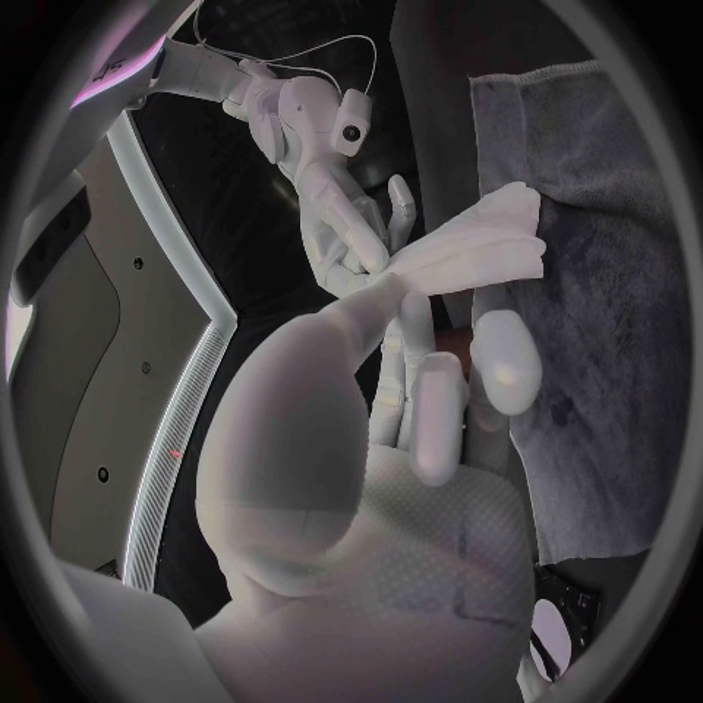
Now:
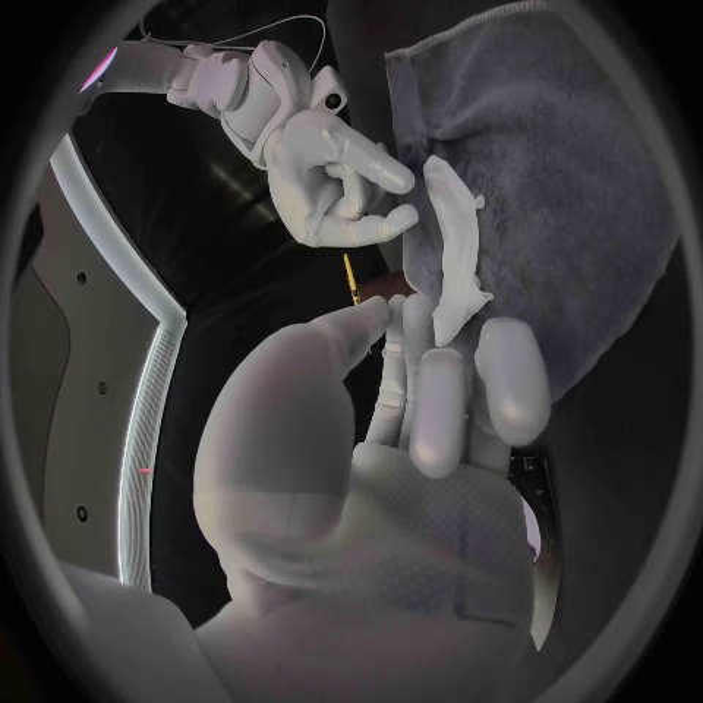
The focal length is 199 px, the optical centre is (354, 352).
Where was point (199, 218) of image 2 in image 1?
[258, 231]
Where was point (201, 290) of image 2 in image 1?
[254, 299]
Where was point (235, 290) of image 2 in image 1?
[286, 306]
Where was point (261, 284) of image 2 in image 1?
[312, 305]
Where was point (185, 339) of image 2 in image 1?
[233, 340]
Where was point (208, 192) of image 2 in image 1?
[267, 208]
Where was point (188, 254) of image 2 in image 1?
[244, 262]
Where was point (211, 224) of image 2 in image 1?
[268, 239]
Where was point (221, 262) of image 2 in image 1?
[276, 276]
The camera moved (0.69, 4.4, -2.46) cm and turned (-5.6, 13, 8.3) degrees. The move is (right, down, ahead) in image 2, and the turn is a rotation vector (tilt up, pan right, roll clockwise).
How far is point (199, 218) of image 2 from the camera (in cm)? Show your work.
In image 1: (258, 231)
Lens distortion: too large to triangulate
Estimated depth ~ 86.1 cm
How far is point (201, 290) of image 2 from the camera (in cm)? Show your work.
In image 1: (254, 299)
Lens distortion: too large to triangulate
Estimated depth ~ 121.9 cm
